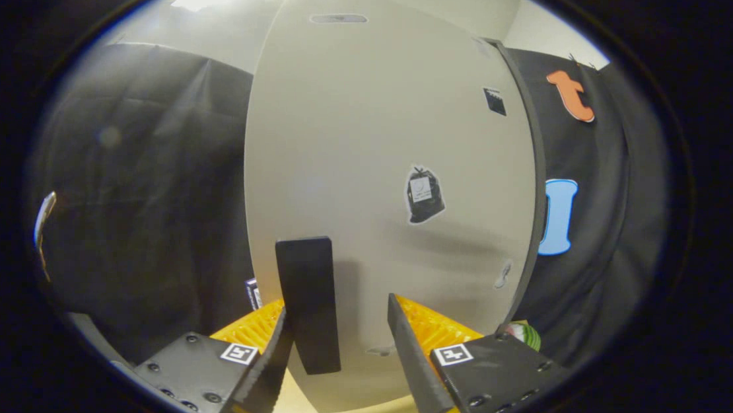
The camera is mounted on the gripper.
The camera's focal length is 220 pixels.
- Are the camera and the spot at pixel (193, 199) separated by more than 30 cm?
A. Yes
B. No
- A
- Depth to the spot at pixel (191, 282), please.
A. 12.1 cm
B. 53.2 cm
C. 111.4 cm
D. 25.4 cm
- B
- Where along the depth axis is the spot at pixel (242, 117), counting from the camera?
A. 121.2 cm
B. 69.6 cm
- B
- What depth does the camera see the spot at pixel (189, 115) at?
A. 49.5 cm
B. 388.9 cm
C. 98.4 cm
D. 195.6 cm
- A
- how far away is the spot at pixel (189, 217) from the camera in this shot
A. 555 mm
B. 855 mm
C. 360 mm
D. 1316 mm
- A
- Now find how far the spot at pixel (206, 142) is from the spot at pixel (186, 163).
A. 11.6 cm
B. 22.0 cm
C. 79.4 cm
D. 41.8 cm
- A
